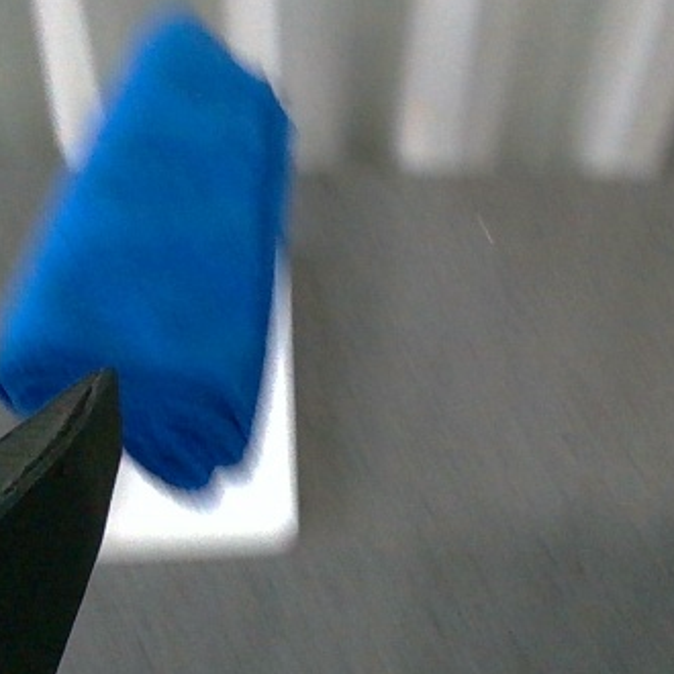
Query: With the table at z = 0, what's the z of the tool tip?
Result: I'd estimate 26.8 centimetres.
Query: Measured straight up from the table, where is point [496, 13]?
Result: Its height is 12.7 centimetres.
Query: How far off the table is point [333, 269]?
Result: Its height is 0.0 centimetres.
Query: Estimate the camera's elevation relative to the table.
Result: The camera is at 34.3 centimetres.
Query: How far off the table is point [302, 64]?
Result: Its height is 7.8 centimetres.
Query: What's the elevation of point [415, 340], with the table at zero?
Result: It's 0.0 centimetres up.
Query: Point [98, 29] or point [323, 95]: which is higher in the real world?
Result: Point [98, 29] is higher.
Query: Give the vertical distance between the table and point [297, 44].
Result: It's 9.7 centimetres up.
